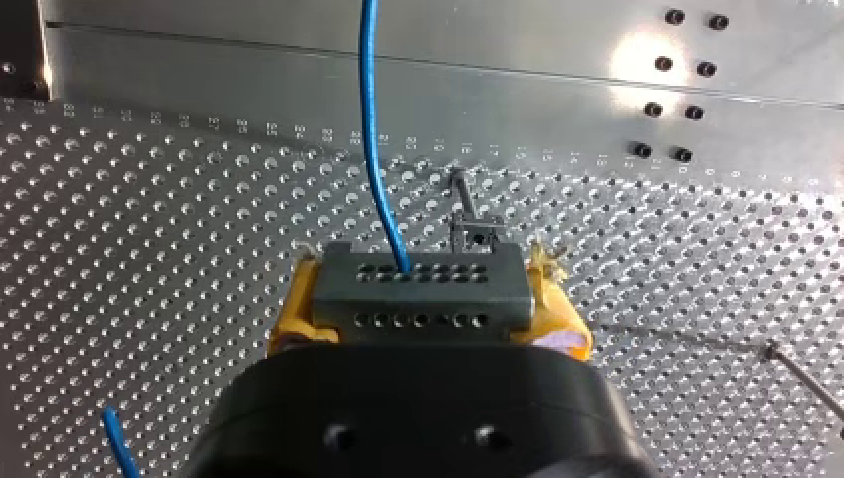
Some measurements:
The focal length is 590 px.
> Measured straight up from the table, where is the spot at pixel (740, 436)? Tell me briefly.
Relative to the table, the height of the spot at pixel (740, 436) is 0 millimeters.
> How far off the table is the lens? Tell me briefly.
The lens's height over the table is 424 millimeters.
